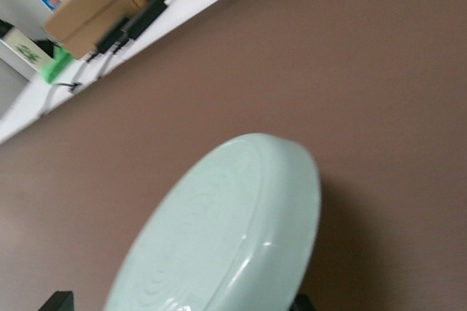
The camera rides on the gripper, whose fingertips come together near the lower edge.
I need to point straight at the plate at (220, 244). How much left/right, how much up/down? (Unit: cm) 1.8 to the right / 2.7 up
